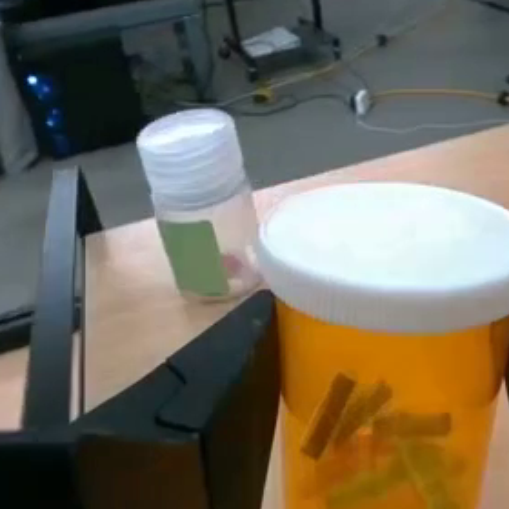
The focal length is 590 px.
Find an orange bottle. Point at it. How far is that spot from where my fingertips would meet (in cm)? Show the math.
Where the fingertips would meet: pixel (388, 325), depth ≈ 11.0 cm
Orange bottle: pixel (397, 351), depth ≈ 8.3 cm
Ahead = object depth − fingertip depth = 8.3 − 11.0 = -2.7 cm
Right of the fingertips ≈ -0.1 cm
Down from the fingertips ≈ -0.1 cm
Total distance = √(ahead² + right² + down²) = √((-2.7)² + (-0.1)² + (-0.1)²) = 2.7 cm
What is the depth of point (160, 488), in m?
0.055
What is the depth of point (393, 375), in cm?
8.5
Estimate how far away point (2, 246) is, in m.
1.759
